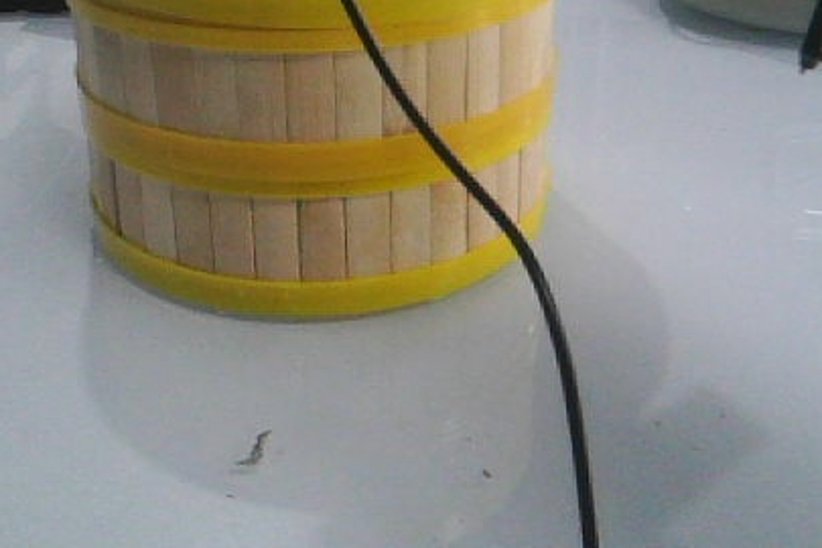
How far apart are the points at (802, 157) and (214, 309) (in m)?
0.329
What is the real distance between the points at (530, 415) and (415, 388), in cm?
4.3
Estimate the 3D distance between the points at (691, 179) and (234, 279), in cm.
25.2
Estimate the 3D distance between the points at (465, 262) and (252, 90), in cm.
11.8
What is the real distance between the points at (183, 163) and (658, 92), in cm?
35.0
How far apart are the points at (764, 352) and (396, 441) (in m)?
0.150
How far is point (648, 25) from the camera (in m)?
0.749
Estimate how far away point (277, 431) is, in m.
0.347
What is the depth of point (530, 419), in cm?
35.2
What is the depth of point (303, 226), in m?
0.386
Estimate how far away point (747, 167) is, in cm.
53.1
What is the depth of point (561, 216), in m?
0.483
